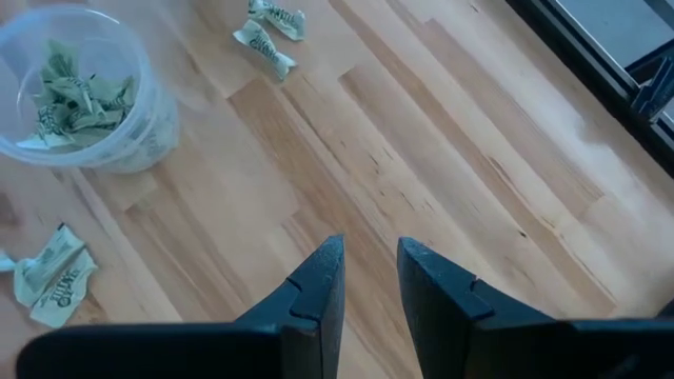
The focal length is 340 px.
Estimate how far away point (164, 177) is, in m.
0.29
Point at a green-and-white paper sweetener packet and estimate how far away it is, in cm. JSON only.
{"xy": [251, 36], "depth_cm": 30.6}
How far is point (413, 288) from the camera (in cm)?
8.8
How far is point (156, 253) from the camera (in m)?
0.28
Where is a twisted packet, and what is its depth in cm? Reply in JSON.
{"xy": [289, 21], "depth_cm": 31.5}
